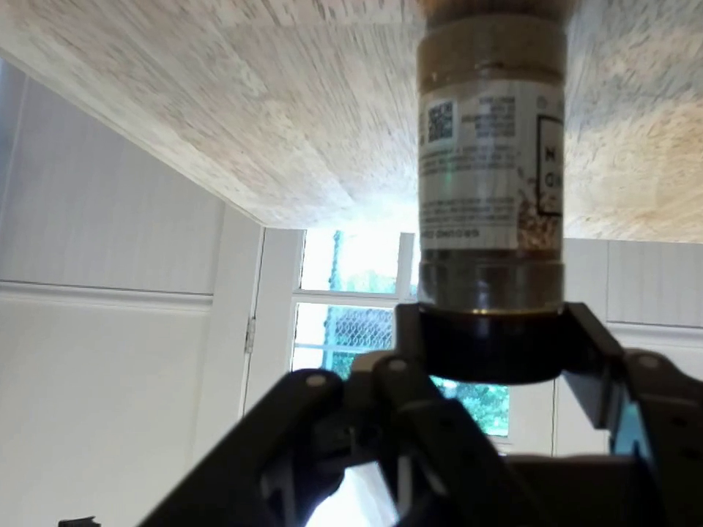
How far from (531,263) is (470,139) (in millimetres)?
38

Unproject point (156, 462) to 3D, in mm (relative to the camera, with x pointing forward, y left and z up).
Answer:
(1747, 611, -628)

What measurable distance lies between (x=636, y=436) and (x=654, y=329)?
5.571ft

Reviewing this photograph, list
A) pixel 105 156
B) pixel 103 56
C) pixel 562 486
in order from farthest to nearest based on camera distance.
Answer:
pixel 105 156
pixel 103 56
pixel 562 486

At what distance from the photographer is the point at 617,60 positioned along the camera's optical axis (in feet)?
0.581

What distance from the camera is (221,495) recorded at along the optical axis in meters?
0.086

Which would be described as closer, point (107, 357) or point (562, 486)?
point (562, 486)

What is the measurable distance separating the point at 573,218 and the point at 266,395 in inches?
12.17

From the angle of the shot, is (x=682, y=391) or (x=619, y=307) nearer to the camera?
(x=682, y=391)

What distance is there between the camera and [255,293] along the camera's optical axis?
70.13 inches

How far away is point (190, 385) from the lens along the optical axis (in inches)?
69.49

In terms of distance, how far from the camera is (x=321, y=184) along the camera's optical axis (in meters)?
0.352

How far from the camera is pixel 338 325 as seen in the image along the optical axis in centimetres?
180.8

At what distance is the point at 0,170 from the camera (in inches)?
78.78

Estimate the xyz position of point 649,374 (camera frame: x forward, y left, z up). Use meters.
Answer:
(0.112, -0.065, -0.024)

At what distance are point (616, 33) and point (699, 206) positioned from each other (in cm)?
19.6

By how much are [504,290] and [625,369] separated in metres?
0.039

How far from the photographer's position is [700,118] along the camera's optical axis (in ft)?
0.682

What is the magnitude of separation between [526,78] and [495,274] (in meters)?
0.055

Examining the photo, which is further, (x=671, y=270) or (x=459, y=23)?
(x=671, y=270)

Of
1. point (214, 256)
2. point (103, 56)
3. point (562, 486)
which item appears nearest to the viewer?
point (562, 486)

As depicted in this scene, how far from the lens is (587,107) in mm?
211

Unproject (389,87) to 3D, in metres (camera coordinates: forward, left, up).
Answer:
(0.216, -0.016, 0.071)
